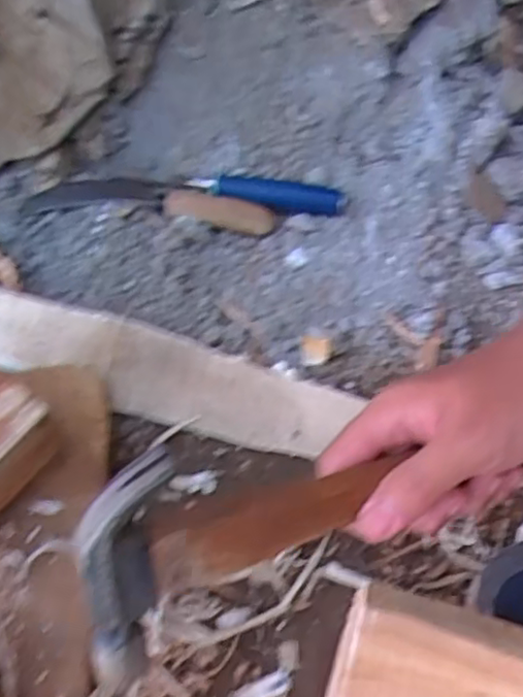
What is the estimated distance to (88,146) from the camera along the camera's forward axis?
1.976ft

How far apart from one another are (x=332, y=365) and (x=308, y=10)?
0.31 meters

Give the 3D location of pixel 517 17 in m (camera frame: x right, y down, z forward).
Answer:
(0.214, -0.276, 0.593)

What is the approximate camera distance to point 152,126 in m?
0.61

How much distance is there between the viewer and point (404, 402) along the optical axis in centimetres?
32.0

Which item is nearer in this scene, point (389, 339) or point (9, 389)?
point (9, 389)

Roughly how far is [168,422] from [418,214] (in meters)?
0.27

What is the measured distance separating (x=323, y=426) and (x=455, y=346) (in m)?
0.14

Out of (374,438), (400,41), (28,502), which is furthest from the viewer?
(400,41)

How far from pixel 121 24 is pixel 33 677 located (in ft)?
1.66

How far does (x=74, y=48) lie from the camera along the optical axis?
57.8cm

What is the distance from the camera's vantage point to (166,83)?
61.8 cm

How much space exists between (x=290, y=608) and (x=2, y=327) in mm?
287

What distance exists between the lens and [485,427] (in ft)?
0.98

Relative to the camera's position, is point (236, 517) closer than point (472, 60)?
Yes

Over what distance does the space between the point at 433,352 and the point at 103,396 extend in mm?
255

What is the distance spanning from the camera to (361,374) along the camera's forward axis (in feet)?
1.78

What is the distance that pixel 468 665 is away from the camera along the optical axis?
0.31m

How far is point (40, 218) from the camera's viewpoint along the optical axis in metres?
0.58

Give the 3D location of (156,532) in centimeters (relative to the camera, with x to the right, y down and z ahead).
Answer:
(-4.3, 7.5, 27.7)

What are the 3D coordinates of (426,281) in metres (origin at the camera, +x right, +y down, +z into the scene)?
(0.135, -0.054, 0.569)

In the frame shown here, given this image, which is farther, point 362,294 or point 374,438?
point 362,294

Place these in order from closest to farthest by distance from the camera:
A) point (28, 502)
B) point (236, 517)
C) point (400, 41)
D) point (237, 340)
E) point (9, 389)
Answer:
point (236, 517)
point (9, 389)
point (28, 502)
point (237, 340)
point (400, 41)
